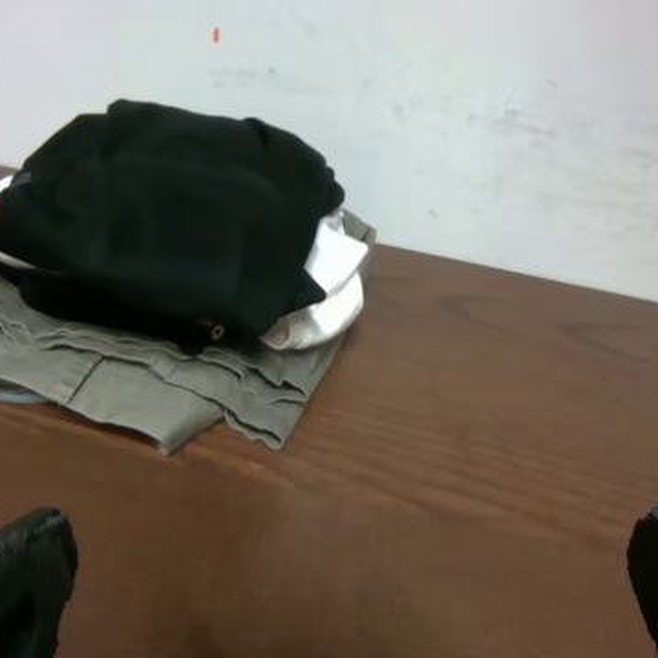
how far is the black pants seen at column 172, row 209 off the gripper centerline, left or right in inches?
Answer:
left by 3.7
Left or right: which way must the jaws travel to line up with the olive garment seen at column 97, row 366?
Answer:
left
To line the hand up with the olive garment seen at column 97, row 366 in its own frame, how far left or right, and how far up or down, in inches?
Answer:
left by 5.7, then down by 3.6
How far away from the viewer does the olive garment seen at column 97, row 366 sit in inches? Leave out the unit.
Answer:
12.9
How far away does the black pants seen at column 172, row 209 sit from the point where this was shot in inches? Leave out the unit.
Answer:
11.9
